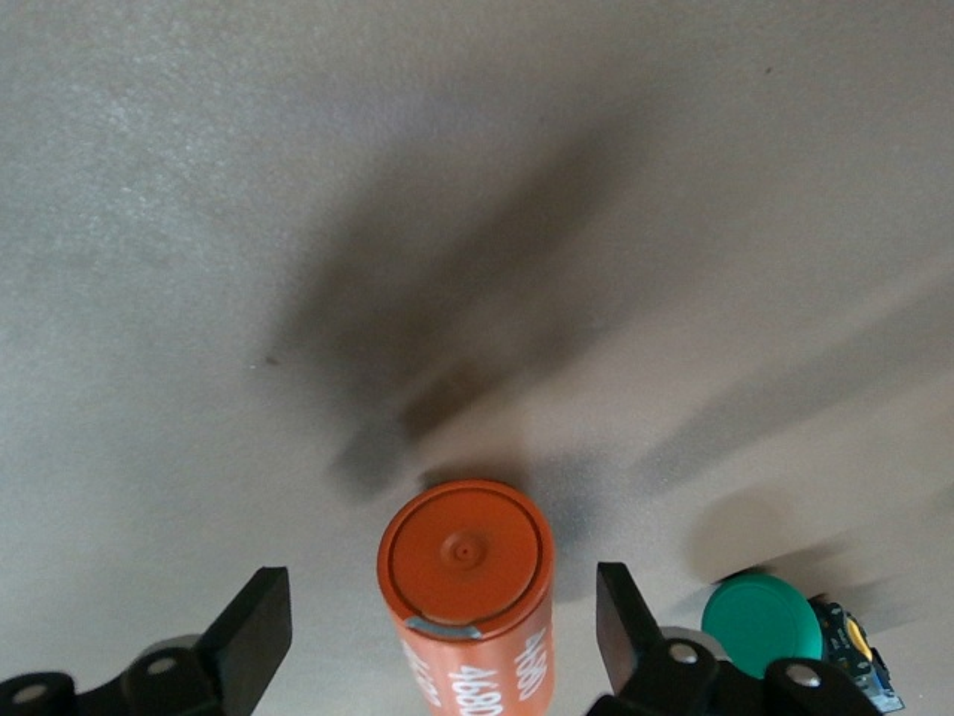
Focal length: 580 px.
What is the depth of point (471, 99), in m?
0.097
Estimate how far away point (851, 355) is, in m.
0.136
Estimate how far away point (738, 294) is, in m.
0.124
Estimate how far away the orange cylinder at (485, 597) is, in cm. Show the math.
True size ≈ 4.1 cm
Opposite edges: (383, 597), (550, 597)
Size in the image = 550 − 383 = 167 px
Depth = focal length × true size / size in the image = 580 × 4.1 / 167 = 14.2 cm
